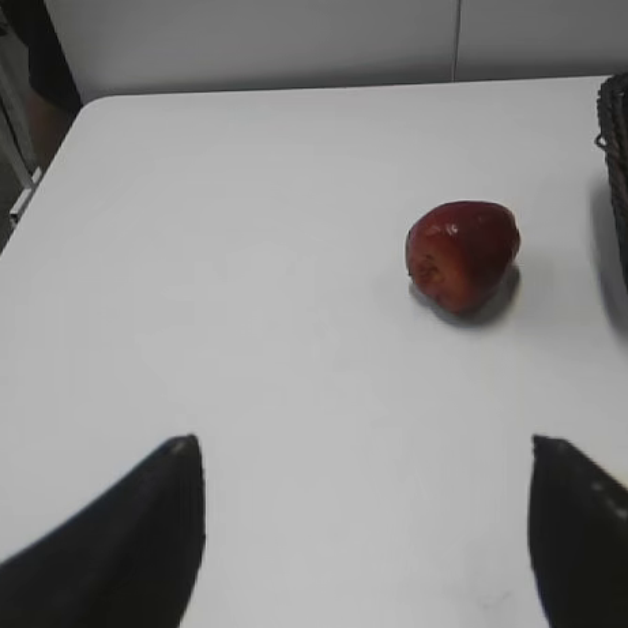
The side-to-side move that centers the gripper on the fruit near x=461, y=248 is 64 millimetres right.
The approach depth from the fingertips to the fruit near x=461, y=248 is about 309 millimetres.
